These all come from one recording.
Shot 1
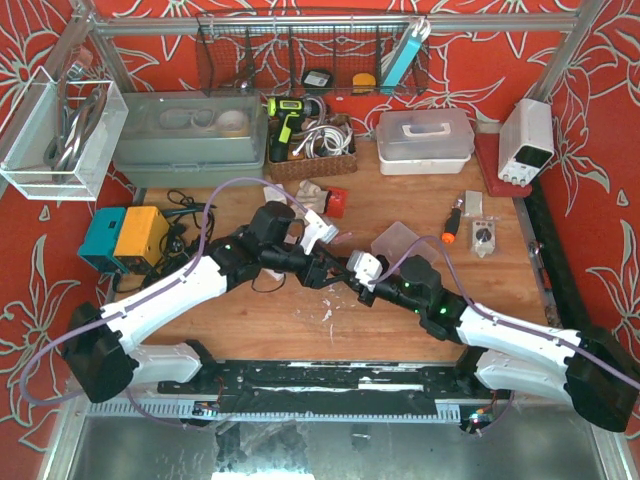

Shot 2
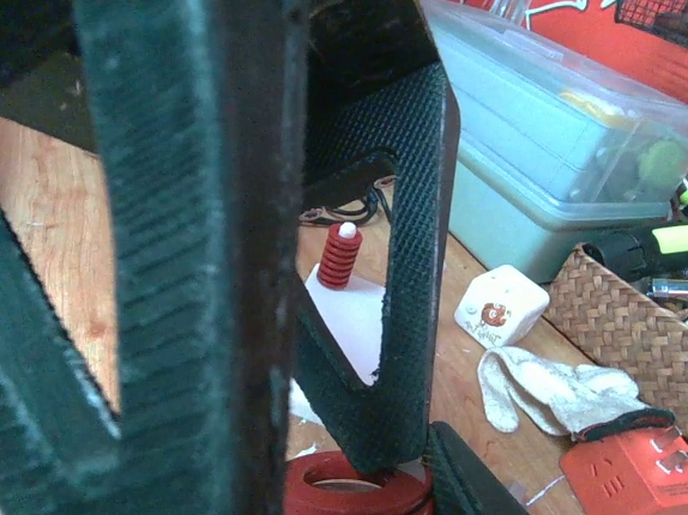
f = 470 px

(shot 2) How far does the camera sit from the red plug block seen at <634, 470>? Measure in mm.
Close to 289 mm.
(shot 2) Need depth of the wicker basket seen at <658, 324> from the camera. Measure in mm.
Maybe 401 mm.
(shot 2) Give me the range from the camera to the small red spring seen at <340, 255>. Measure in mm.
395 mm.
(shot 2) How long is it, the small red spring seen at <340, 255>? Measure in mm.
I'd guess 61 mm.
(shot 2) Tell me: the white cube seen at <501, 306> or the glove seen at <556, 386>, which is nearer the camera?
The glove, it seems.
